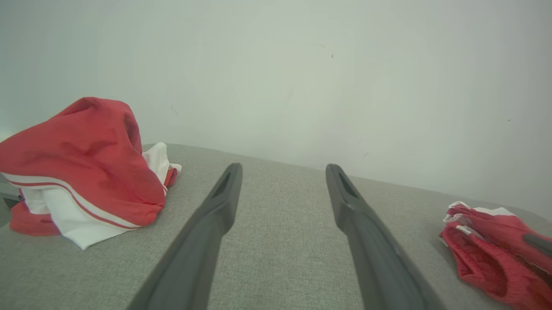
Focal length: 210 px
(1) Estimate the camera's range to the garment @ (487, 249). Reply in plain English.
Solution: The distance between the lens and the garment @ (487, 249) is 23.5 cm.
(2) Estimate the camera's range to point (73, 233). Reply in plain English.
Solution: The distance between the lens and point (73, 233) is 21.2 cm.
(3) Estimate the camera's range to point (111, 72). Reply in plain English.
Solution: The distance between the lens and point (111, 72) is 56.6 cm.
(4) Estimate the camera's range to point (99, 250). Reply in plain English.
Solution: The distance between the lens and point (99, 250) is 21.1 cm.
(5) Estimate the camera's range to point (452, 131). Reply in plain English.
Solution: The distance between the lens and point (452, 131) is 59.8 cm.
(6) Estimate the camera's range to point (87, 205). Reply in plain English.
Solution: The distance between the lens and point (87, 205) is 20.7 cm.
